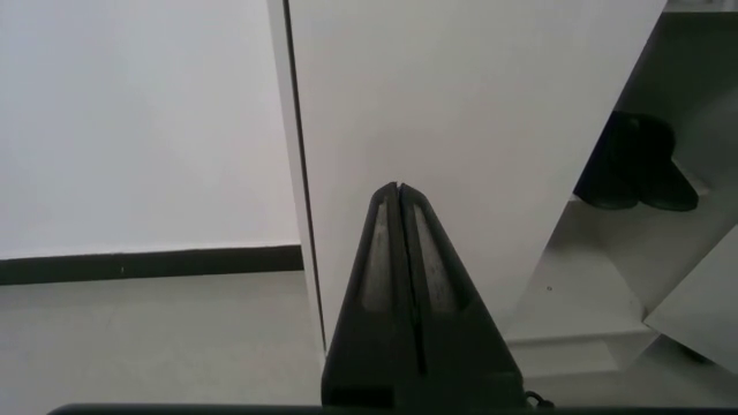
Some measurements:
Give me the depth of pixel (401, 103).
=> 11.7in
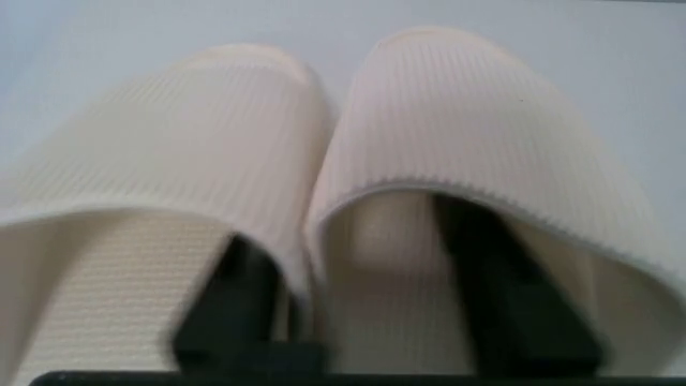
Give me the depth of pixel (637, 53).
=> 7.8in
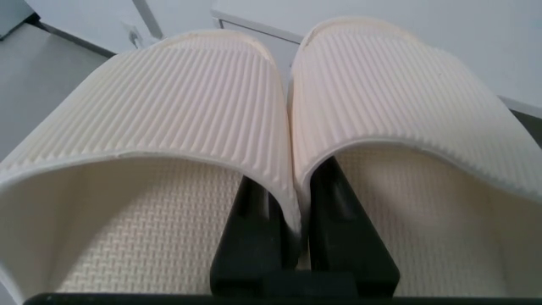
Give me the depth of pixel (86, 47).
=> 61.2in
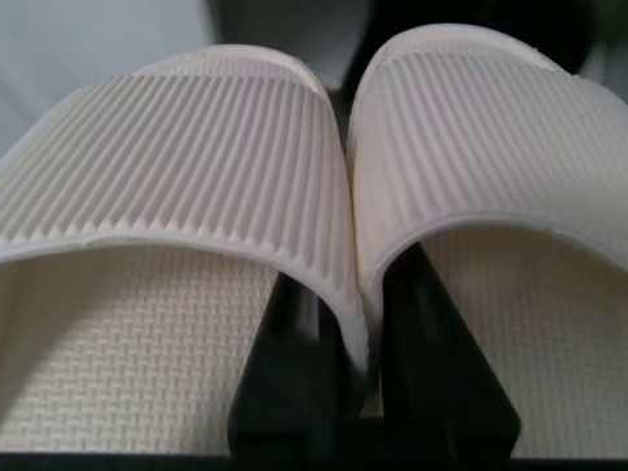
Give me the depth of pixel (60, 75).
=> 15.6in
